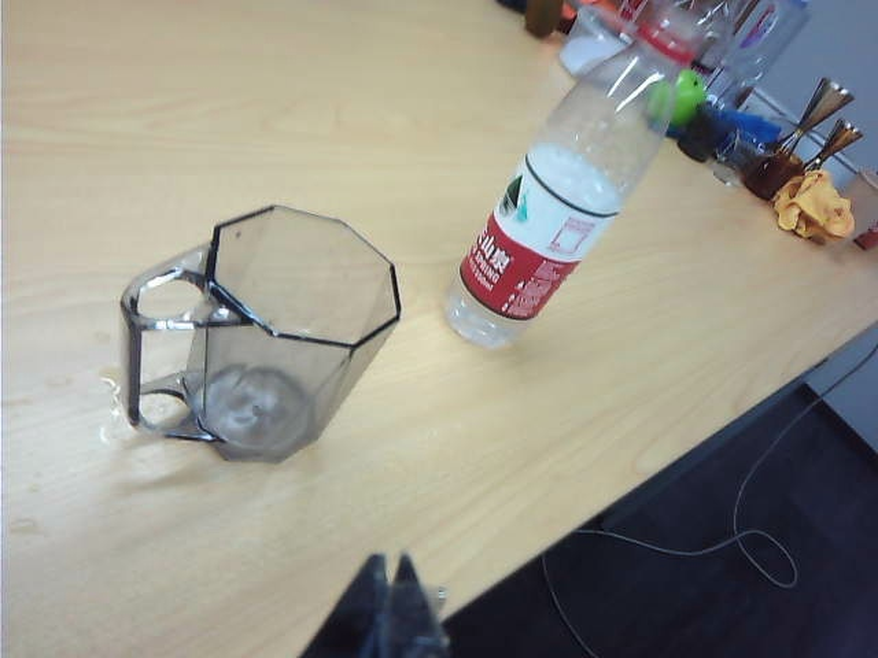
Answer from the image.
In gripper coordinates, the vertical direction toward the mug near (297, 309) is down.
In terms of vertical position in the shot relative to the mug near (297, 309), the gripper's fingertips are further down.
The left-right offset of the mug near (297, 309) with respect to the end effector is 6.7 centimeters left.
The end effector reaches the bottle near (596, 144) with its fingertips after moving 8.6 centimeters right, 0.3 centimeters up and 28.6 centimeters forward.
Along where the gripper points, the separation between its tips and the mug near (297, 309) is 20.3 centimeters.
